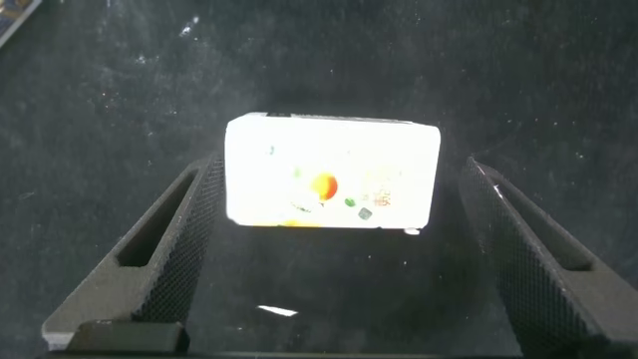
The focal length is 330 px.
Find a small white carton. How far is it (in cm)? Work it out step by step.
Position in the image: (334, 173)
Endpoints: (225, 168), (436, 174)
Span in pixels = √((436 - 225)² + (174 - 168)²) = 211 px
Physical span ≈ 7.9 cm
Distance = focal length × physical span / span in pixels = 330 × 7.9 / 211 = 12.4 cm
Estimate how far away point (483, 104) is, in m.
0.158
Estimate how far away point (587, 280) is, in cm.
7.5
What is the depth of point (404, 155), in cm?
12.0
